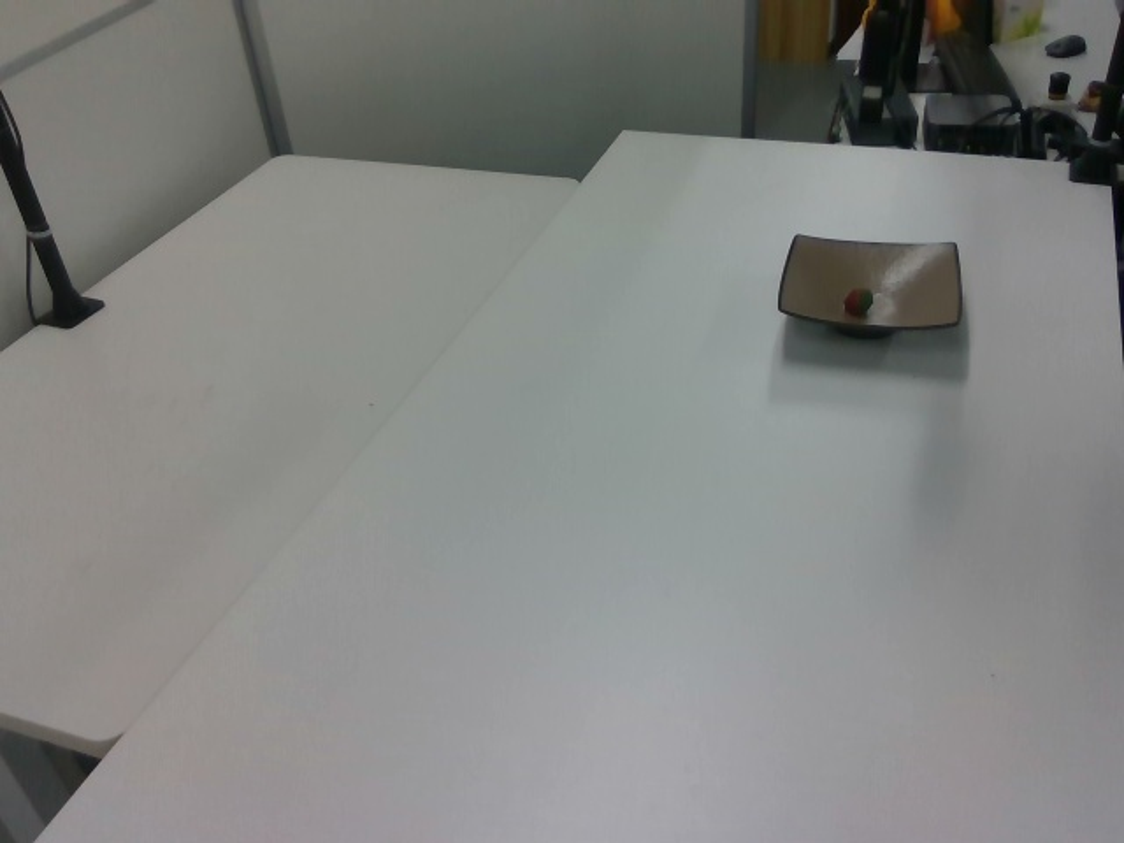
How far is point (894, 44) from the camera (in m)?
1.00
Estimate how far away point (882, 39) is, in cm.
97.1
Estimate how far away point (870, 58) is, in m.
1.00
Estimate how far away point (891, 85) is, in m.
1.09
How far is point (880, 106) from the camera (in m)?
1.02
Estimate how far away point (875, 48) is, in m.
0.97
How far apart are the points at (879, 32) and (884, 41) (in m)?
0.009
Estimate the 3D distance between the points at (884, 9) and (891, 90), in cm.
12.6
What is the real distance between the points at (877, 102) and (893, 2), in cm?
8.8
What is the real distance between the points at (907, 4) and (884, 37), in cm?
12.3
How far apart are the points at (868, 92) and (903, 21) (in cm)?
7.0
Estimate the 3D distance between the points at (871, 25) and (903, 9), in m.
0.08
